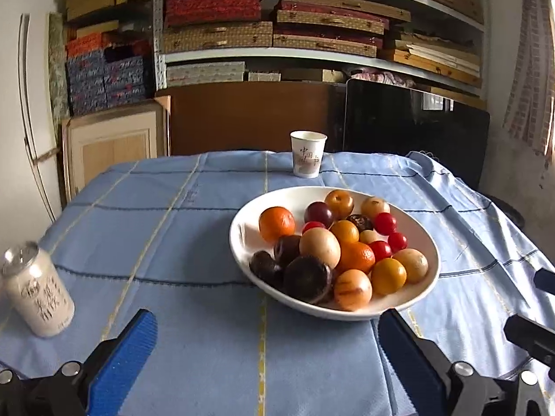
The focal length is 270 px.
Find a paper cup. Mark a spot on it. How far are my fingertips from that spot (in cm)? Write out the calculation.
Where the fingertips would meet: pixel (266, 307), depth ≈ 13.1 cm
Paper cup: pixel (307, 154), depth ≈ 50.3 cm
Forward = object depth - fingertip depth = 50.3 - 13.1 = 37.2 cm
Right of the fingertips ≈ 7.8 cm
Down from the fingertips ≈ -19.4 cm
Straight-line distance = sqrt(forward^2 + right^2 + down^2) = sqrt(37.2^2 + 7.8^2 + (-19.4)^2) = 42.7 cm
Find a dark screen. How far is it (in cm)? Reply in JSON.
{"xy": [412, 123], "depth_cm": 116.3}
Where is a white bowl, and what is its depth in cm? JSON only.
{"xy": [421, 233], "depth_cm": 32.3}
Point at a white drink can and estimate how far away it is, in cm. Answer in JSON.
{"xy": [38, 295], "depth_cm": 18.4}
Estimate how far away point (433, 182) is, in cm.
53.0
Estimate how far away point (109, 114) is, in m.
1.119
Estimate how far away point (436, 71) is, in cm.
105.3
